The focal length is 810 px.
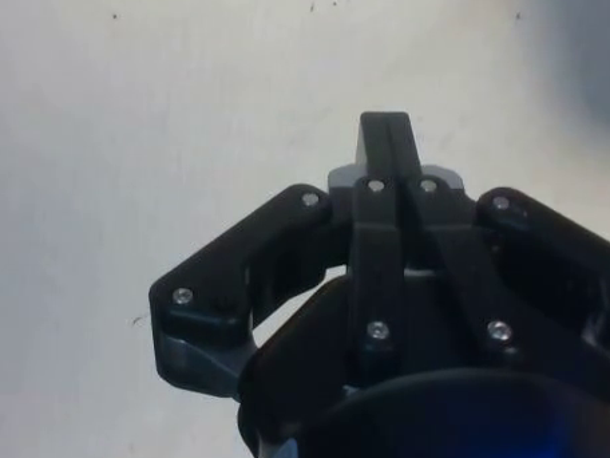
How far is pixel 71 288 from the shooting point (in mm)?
580

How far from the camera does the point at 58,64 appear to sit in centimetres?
50.4

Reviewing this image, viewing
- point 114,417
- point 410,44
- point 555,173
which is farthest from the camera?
point 114,417

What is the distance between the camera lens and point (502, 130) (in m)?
0.556

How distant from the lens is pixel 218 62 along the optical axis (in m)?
0.513

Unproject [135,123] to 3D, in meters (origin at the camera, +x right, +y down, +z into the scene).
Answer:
(-0.109, -0.068, 0.527)

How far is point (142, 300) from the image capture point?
591mm

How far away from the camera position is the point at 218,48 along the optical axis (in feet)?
1.671

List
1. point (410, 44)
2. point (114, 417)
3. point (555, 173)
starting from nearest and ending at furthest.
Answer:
point (410, 44) < point (555, 173) < point (114, 417)

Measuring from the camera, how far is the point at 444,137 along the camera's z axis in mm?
554

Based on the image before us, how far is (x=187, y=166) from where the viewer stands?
54.4cm

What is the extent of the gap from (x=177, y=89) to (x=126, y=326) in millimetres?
188

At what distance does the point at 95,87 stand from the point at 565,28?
0.973ft

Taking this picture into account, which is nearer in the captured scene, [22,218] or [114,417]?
[22,218]

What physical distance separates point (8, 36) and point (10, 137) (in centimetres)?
6.5

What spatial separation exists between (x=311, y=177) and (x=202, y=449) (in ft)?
0.846

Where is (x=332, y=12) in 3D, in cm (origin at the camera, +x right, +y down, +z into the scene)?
(1.7, -13.2, 50.6)

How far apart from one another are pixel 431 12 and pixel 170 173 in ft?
0.642

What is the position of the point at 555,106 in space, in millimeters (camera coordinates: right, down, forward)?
(165, -80, 551)

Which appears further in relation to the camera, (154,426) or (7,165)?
(154,426)

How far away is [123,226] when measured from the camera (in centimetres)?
56.1

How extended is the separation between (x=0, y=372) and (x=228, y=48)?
30.3 centimetres

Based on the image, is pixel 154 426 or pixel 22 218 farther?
pixel 154 426
